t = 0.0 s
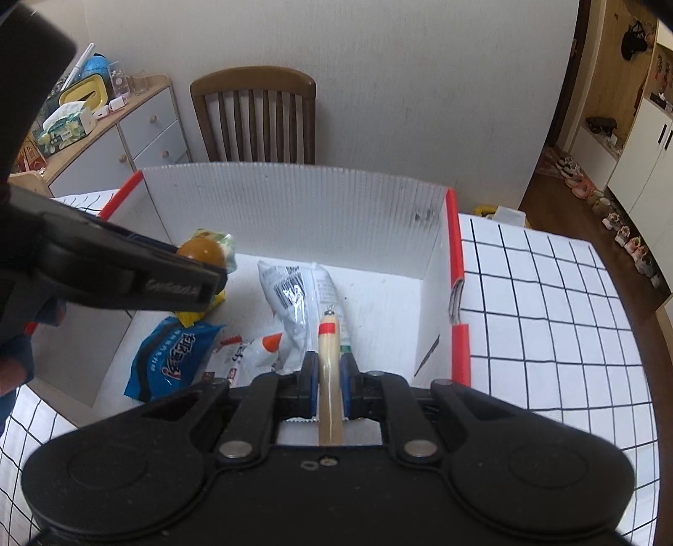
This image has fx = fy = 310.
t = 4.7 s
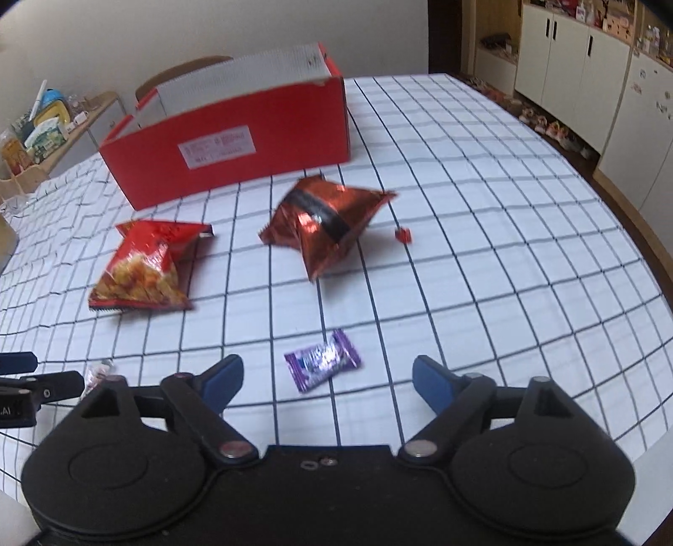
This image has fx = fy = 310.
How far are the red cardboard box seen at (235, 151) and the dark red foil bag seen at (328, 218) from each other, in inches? 6.4
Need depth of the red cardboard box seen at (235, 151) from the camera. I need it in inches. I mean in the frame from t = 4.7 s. 11.8
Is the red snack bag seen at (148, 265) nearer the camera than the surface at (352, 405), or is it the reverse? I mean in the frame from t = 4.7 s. surface at (352, 405)
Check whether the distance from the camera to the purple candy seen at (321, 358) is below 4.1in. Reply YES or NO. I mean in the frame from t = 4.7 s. NO
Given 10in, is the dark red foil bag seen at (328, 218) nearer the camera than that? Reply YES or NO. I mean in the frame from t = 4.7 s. YES
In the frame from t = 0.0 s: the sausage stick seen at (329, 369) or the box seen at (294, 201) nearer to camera sausage stick
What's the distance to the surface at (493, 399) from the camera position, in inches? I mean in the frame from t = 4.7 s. 3.1
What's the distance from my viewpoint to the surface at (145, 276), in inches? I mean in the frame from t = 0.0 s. 3.4
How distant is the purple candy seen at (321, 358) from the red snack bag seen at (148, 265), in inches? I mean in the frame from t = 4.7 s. 6.0
